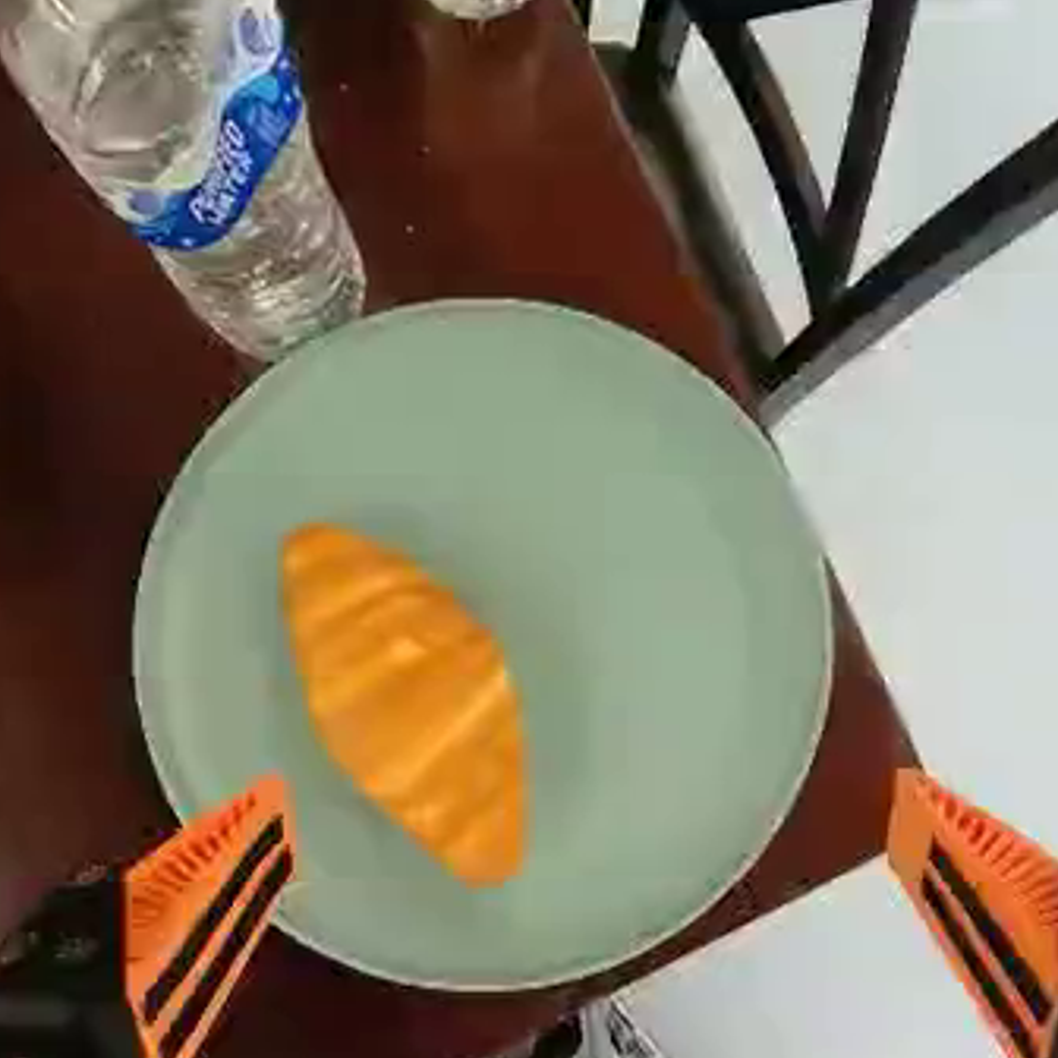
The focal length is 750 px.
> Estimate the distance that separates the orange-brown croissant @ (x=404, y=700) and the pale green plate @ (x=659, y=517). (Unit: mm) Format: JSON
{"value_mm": 119}
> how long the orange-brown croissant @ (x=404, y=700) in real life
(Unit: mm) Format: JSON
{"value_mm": 120}
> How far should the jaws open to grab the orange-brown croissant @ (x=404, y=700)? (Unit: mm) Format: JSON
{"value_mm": 68}
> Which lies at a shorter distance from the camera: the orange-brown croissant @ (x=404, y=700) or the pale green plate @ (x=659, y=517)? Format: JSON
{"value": "orange-brown croissant"}
